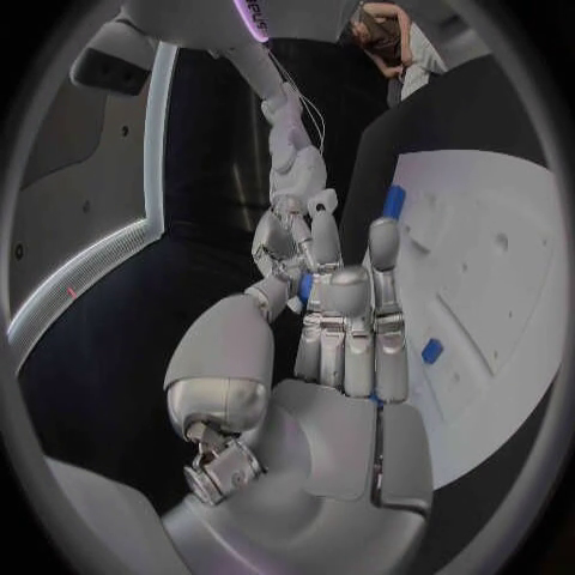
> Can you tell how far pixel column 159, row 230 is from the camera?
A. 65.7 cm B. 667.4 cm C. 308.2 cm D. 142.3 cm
D. 142.3 cm
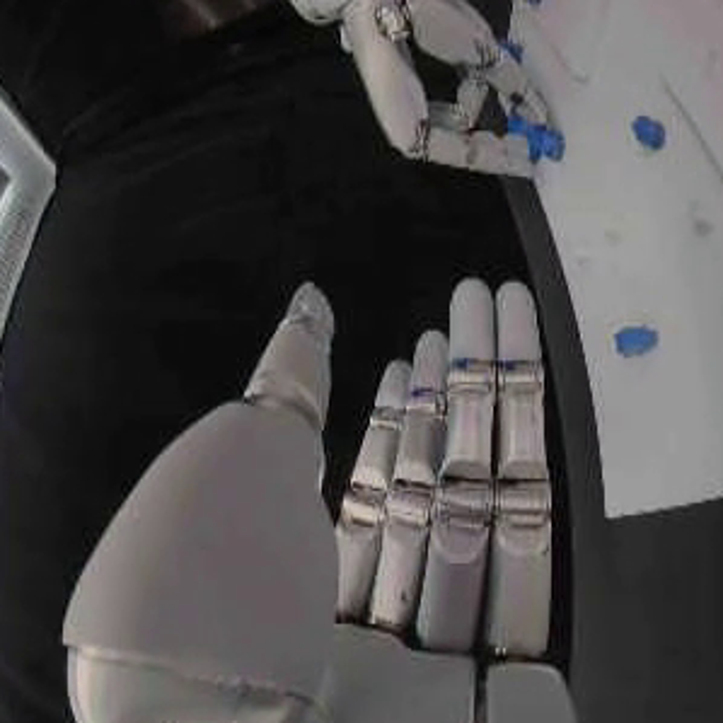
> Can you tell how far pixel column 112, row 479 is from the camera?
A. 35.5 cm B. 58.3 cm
B. 58.3 cm
